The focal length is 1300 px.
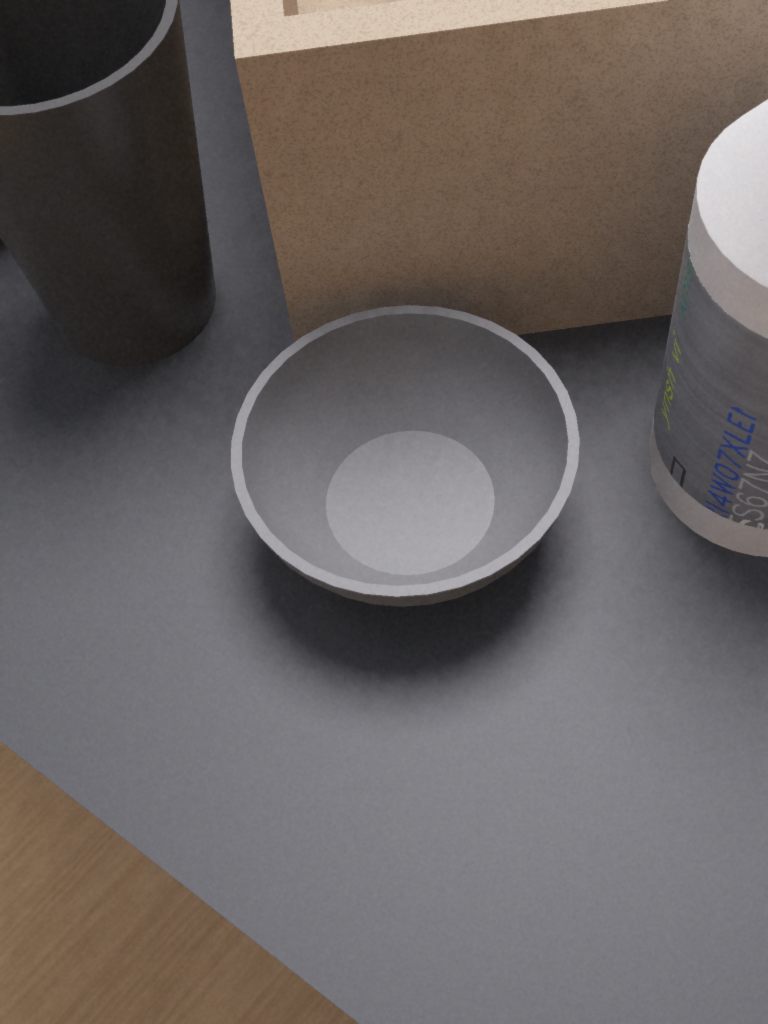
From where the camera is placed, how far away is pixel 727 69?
0.331m

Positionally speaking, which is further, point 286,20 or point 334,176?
point 334,176

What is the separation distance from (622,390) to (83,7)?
0.194m

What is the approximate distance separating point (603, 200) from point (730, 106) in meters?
0.043

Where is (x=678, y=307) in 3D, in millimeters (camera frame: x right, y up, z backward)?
(74, 51, -325)

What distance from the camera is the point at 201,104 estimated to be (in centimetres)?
47.9

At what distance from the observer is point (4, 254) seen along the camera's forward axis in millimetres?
448

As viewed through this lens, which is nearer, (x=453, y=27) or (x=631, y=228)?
(x=453, y=27)

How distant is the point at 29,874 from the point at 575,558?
72.8 centimetres

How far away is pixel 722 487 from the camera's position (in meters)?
0.347

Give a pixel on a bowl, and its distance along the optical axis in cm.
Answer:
[405,454], 38.9 cm

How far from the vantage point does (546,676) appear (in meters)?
0.353

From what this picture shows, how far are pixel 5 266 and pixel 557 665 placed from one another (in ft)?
0.772

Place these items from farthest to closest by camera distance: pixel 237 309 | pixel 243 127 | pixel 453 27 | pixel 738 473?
pixel 243 127, pixel 237 309, pixel 738 473, pixel 453 27

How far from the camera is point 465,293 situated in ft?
1.292

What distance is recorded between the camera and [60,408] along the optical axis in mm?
412

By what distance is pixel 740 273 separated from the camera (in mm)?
284

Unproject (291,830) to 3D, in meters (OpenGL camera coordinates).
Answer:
(-0.024, -0.082, -0.336)
